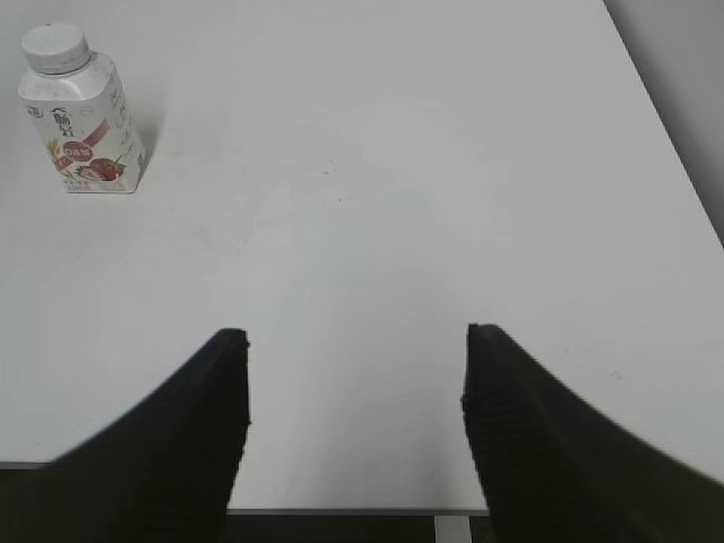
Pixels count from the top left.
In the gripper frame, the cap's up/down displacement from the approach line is 4.3 cm up.
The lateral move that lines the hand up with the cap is 18.5 cm to the left.
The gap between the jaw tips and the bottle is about 33.8 cm.
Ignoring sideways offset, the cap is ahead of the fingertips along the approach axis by 27.9 cm.
